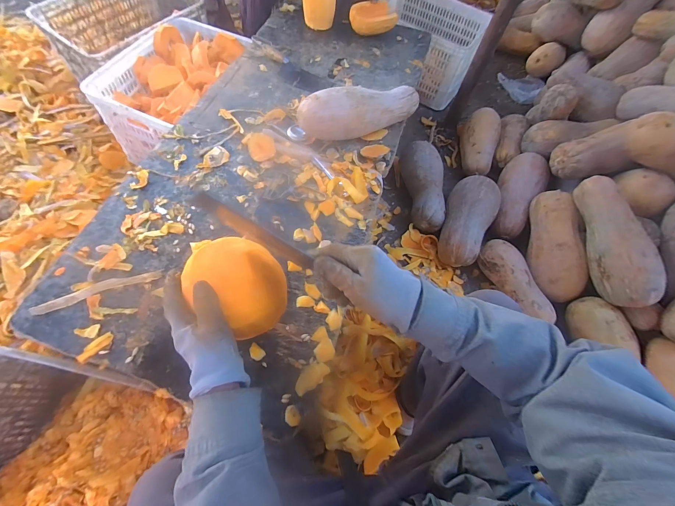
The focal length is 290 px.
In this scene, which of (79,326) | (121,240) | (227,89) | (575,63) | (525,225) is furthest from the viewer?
(575,63)

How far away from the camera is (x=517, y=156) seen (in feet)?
3.80

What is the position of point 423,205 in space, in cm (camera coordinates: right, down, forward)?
(30.1, -16.8, 103.1)

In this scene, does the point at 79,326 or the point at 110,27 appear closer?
the point at 79,326

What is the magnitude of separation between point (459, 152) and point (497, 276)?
0.60 m

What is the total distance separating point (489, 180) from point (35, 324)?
1.28 meters

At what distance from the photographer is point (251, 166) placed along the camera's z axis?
0.77m

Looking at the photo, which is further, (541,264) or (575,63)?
(575,63)

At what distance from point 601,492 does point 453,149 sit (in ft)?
4.25

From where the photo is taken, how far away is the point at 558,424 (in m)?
0.27

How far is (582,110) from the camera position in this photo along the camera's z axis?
1.20 metres

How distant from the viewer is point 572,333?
0.88 m

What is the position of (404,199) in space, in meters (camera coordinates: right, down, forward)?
(0.261, -0.207, 1.142)

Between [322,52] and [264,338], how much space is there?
3.266ft

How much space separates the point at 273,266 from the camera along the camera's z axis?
1.376 ft

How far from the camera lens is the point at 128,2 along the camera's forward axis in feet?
4.01

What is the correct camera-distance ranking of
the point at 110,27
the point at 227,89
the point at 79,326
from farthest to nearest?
the point at 110,27 → the point at 227,89 → the point at 79,326

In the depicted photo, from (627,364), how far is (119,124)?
129.3 cm

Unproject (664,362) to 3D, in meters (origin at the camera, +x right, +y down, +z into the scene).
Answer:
(0.849, 0.285, 0.765)

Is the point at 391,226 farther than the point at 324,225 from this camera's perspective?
Yes

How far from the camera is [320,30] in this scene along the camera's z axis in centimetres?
110.8

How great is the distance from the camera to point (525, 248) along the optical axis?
1.04m
